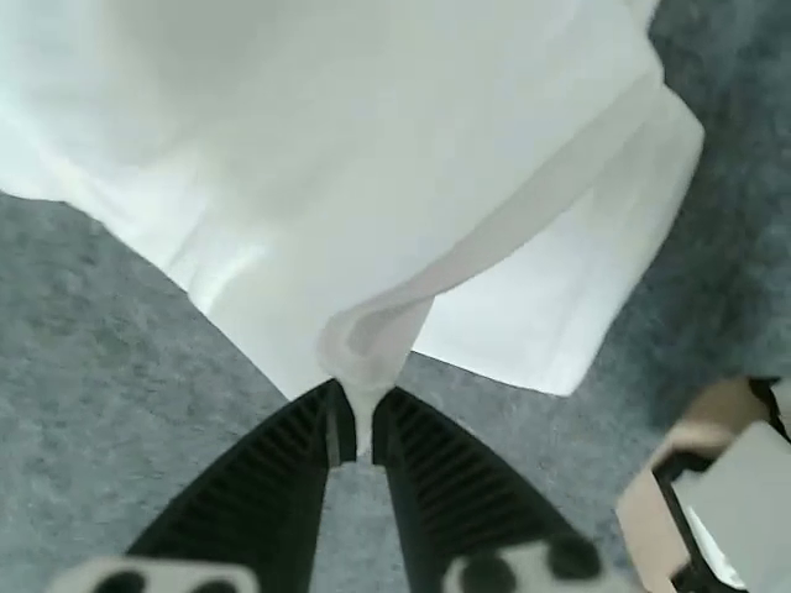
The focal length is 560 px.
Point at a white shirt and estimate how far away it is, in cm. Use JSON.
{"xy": [372, 222], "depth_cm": 18.0}
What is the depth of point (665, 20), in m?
0.17
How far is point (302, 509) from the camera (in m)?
0.09
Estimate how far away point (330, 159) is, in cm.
17.7
